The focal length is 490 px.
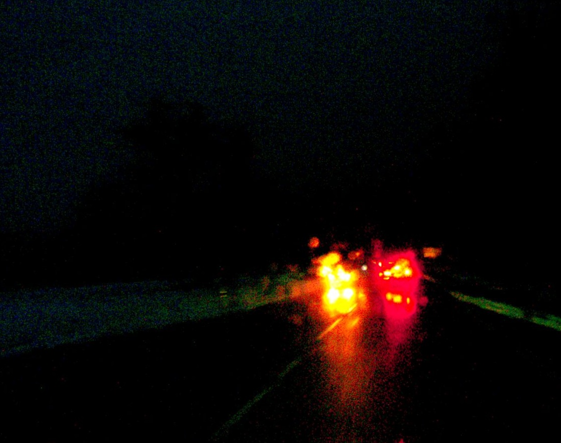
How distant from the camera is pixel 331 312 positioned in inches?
661

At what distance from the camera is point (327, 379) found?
665cm

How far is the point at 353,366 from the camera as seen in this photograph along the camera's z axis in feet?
23.9

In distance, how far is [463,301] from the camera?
17.9 meters

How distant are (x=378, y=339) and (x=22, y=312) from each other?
15.0m

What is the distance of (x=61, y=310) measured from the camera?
62.4 ft

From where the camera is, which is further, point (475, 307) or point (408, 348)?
point (475, 307)

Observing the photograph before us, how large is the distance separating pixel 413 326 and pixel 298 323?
336cm

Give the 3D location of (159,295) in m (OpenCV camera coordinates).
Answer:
(-5.40, 3.47, 24.87)

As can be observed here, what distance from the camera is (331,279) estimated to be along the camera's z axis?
3953 centimetres

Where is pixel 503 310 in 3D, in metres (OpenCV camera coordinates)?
(6.63, 2.57, 13.39)

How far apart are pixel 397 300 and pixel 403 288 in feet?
3.14

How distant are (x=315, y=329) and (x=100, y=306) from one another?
9.43m

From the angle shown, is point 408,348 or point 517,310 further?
point 517,310

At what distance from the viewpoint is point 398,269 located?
31975 millimetres

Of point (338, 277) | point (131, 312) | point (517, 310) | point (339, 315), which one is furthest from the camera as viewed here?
point (338, 277)

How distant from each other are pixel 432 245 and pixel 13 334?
6235cm

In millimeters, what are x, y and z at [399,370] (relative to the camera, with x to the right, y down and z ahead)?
(1744, 2121, 6775)

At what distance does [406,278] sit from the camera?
31.9 metres

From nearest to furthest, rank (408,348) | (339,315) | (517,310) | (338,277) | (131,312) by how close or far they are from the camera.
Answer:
(408,348), (517,310), (339,315), (131,312), (338,277)

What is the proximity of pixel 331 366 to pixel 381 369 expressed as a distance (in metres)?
0.82

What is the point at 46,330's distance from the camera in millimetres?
15261
